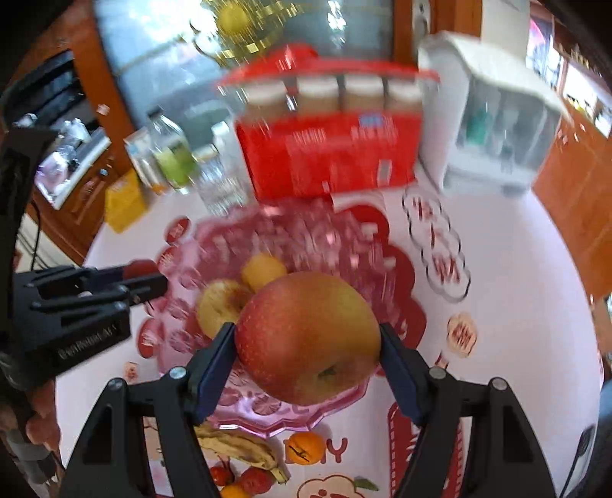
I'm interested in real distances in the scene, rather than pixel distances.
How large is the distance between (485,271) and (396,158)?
8.77 inches

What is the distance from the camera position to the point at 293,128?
262 mm

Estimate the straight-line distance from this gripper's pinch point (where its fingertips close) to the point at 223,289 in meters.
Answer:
0.136

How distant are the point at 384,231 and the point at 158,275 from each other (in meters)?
0.296

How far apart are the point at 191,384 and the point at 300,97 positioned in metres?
0.311

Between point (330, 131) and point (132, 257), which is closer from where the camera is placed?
point (330, 131)

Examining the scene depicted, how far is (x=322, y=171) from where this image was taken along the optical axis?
32.7 centimetres

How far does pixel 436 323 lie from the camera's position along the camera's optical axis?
25.2 cm

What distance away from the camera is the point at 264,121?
25.2 centimetres

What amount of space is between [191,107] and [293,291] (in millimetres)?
507

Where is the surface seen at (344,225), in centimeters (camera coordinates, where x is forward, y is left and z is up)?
(26.5, -4.3, 4.4)

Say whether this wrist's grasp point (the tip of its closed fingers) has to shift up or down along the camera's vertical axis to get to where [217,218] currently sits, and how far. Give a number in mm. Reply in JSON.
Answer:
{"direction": "up", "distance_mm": 95}

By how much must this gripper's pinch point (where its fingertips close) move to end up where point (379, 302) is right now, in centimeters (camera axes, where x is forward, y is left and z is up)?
(8.6, -6.8, 0.0)

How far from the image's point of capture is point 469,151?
26.4 centimetres

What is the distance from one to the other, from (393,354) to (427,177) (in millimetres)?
418

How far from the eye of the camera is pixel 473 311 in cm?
25.2

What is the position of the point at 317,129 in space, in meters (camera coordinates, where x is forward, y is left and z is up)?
(0.267, -0.014, 0.173)

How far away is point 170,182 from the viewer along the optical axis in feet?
1.351

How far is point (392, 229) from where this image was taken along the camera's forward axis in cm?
33.3

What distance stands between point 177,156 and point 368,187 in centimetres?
36.0

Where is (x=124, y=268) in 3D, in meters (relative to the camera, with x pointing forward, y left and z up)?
(0.144, 0.145, -0.004)

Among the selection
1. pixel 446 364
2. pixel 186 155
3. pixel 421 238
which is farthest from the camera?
pixel 186 155

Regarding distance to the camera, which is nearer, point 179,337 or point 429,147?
point 179,337

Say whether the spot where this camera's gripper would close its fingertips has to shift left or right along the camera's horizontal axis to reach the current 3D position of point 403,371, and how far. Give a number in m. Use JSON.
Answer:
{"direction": "right", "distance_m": 0.036}

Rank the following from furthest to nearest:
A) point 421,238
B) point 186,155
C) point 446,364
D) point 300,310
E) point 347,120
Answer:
point 186,155 > point 421,238 > point 347,120 > point 446,364 > point 300,310

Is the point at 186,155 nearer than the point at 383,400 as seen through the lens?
No

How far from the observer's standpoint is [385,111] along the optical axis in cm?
25.6
